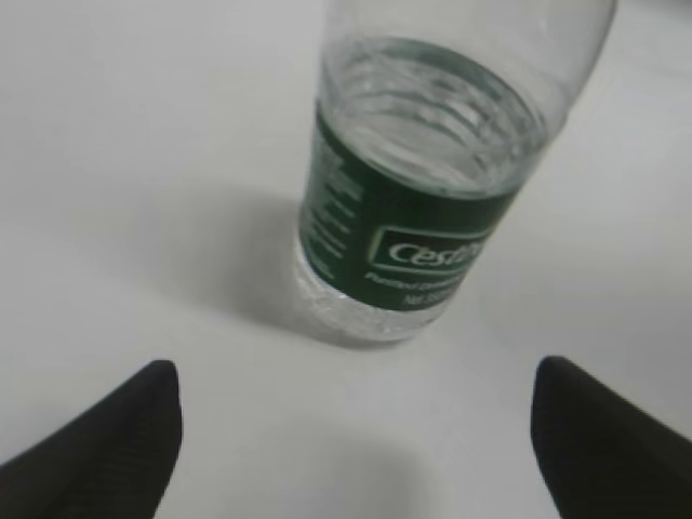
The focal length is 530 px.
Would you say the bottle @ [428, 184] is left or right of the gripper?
From what I can see, right.
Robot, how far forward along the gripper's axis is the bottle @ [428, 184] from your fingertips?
Estimated 0.5 in.
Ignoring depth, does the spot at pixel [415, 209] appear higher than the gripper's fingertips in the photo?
Yes.
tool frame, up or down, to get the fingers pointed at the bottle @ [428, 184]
The gripper should go up.
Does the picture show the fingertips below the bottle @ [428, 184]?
Yes.
